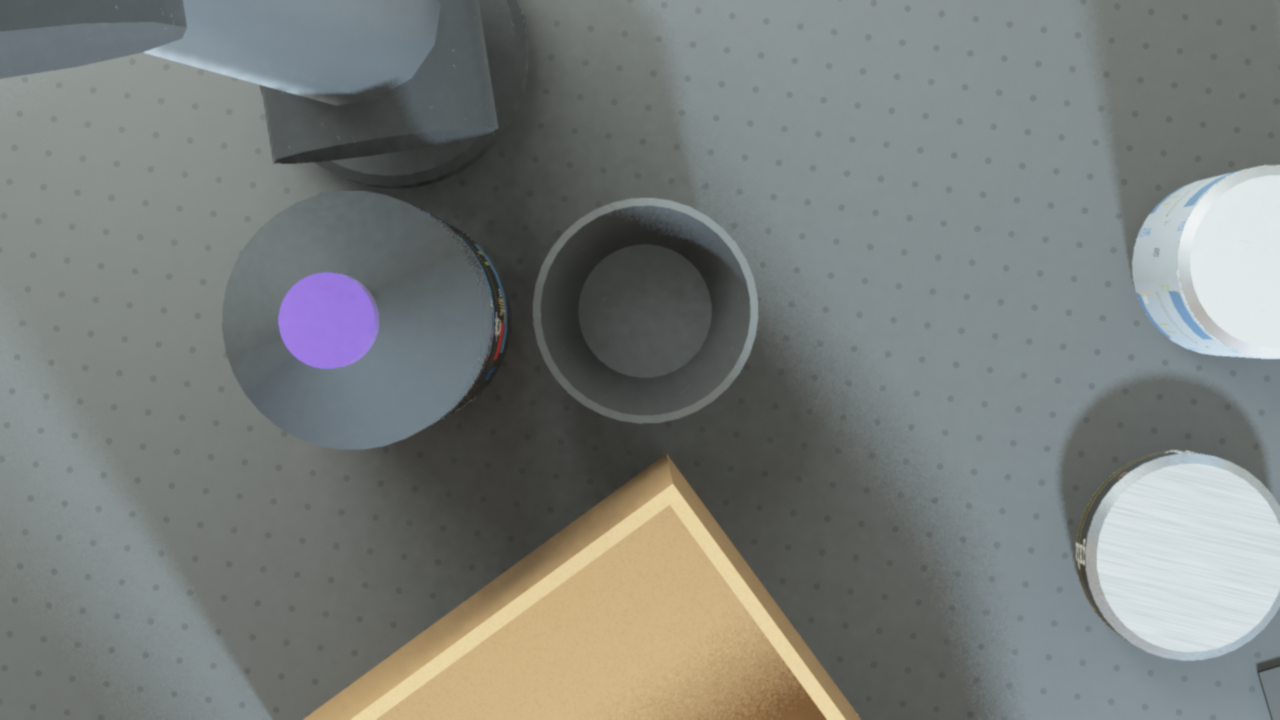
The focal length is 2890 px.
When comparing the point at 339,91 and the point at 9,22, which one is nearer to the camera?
the point at 9,22

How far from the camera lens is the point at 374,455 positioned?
1211 mm

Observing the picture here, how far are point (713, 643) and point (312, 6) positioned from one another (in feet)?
1.451

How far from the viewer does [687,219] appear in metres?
1.136

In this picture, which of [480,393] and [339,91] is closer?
[339,91]

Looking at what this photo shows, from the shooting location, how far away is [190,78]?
47.58 inches

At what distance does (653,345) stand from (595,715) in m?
0.157

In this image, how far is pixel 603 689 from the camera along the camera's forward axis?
1209mm

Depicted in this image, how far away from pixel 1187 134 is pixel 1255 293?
12.9cm

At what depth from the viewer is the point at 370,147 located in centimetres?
107.2

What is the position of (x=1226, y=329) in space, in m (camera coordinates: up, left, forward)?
(0.012, -0.224, 1.100)

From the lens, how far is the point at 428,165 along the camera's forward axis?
3.852 ft

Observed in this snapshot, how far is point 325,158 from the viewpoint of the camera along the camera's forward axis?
1.093 metres

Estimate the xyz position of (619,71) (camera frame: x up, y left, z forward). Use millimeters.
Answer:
(121, 9, 1209)

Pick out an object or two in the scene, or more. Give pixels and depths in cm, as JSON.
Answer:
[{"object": "can", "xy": [1181, 554], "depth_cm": 117.7}, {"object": "bottle", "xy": [363, 320], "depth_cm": 89.9}]

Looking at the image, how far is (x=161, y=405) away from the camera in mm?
1211

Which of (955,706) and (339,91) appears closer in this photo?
(339,91)

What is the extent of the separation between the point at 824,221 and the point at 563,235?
136 mm
